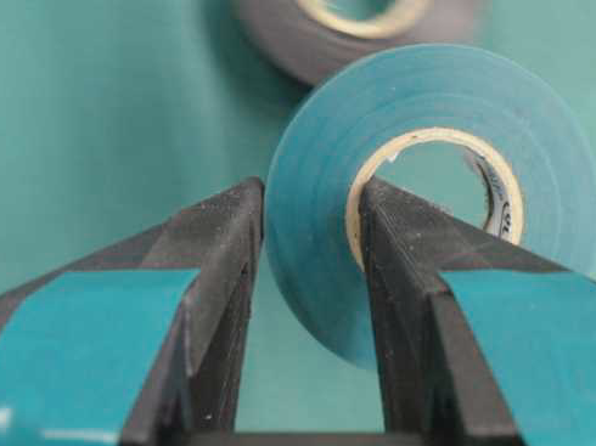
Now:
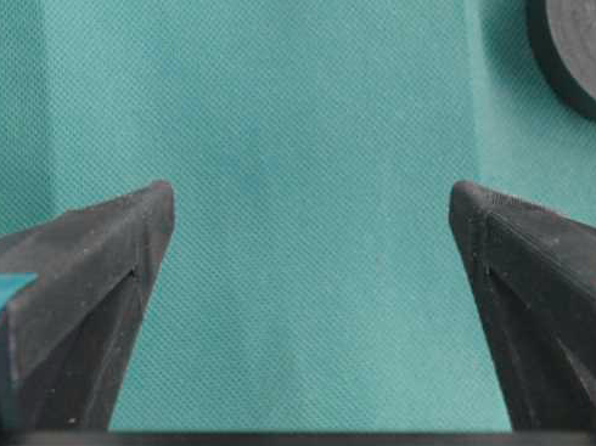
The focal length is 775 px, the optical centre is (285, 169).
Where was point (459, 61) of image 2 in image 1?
[179, 47]
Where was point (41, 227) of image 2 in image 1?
on the gripper
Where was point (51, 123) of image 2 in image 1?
out of view
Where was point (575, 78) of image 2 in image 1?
[276, 55]
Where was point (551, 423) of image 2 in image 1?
on the gripper
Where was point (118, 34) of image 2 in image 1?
out of view
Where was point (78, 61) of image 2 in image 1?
out of view
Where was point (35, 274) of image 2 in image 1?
on the gripper
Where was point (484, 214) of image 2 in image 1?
on the gripper
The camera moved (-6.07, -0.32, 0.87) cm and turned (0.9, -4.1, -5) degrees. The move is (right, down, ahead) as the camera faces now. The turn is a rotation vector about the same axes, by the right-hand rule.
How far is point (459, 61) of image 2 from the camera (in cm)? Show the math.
Same point in image 1: (179, 47)
Lens distortion: small
Without the rotation = (179, 47) rotated by (-0.9, 4.1, 5) degrees = (246, 54)
Disparity in x = 246 - 459 = -213 px
Pixels from centre = 246 - 285 = -39 px
Depth = (focal length · move right - pixels from centre · move ahead) / disparity = (775 · (-6.07) - (-39) · 0.87) / (-213) = (-4704.25 - (-33.93)) / (-213) = -4670.32 / (-213) = 21.9 cm
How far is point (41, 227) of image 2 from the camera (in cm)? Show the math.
Same point in image 1: it moves with the camera, so can't triangulate
Estimated depth ≈ 13.1 cm
